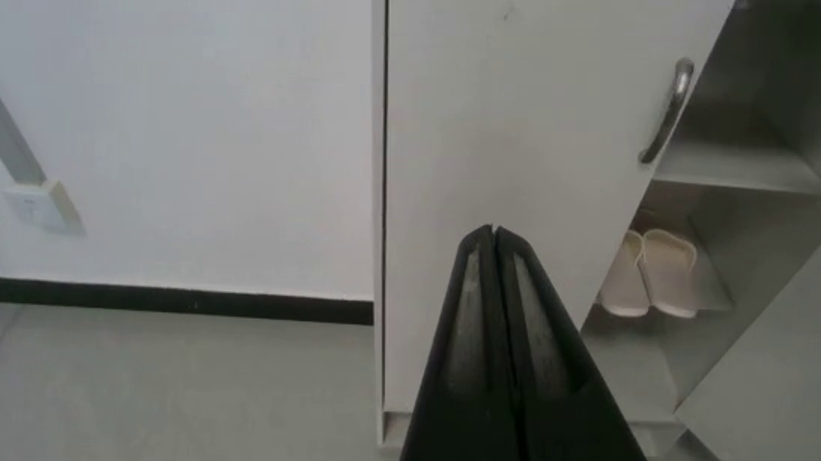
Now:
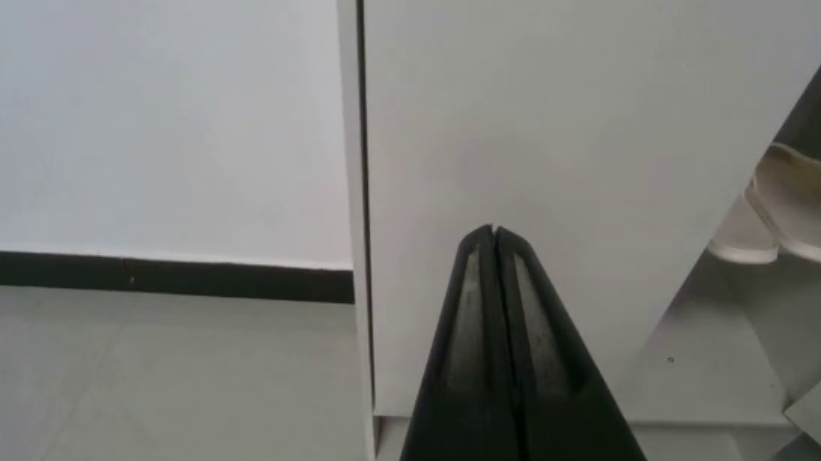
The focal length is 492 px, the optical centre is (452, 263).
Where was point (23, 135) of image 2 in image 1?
[132, 207]
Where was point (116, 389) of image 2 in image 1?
[191, 390]
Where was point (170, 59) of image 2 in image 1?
[245, 162]
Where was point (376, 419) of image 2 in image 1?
[384, 415]
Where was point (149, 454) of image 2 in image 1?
[220, 437]
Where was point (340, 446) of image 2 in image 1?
[358, 433]
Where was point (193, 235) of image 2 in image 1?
[246, 274]
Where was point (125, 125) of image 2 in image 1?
[207, 202]
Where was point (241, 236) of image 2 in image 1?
[283, 275]
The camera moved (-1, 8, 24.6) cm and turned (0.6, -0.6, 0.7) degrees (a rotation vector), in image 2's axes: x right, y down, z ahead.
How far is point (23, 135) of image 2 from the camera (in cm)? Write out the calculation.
In image 1: (132, 207)
Lens distortion: small
Corrected for the turn = (132, 207) rotated by (-0.6, 0.6, -0.7) degrees = (139, 216)
Disparity in x = 139 − 23 = 116 px
Pixels from centre = 139 − 452 = -313 px
Depth = (focal length × move right − pixels from centre × move ahead) / disparity = (492 × (-1) − (-313) × 24.6) / 116 = (-492 − (-7699.8)) / 116 = 7207.8 / 116 = 62.1 cm
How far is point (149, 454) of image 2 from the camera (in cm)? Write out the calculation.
In image 1: (220, 437)
Lens distortion: small
Corrected for the turn = (220, 437) rotated by (-0.6, 0.6, -0.7) degrees = (228, 445)
Disparity in x = 228 − 149 = 79 px
Pixels from centre = 228 − 452 = -224 px
Depth = (focal length × move right − pixels from centre × move ahead) / disparity = (492 × (-1) − (-224) × 24.6) / 79 = (-492 − (-5510.4)) / 79 = 5018.4 / 79 = 63.5 cm
